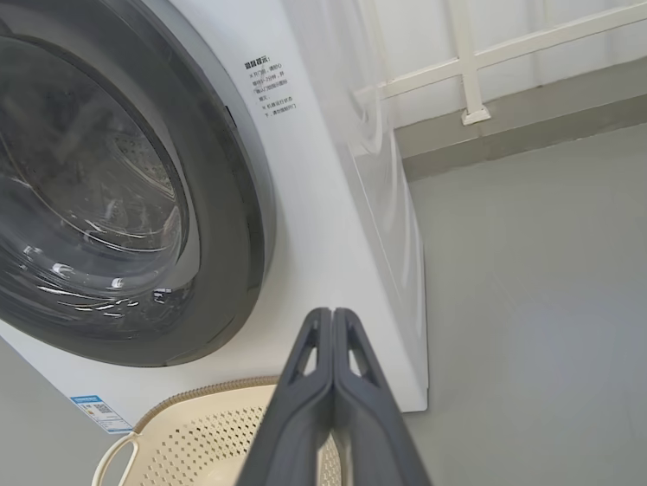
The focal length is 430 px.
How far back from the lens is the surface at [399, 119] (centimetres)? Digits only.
118.0

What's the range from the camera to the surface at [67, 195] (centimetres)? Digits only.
48.9

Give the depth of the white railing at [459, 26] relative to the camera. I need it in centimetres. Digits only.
100.6

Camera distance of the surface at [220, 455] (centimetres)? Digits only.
59.8

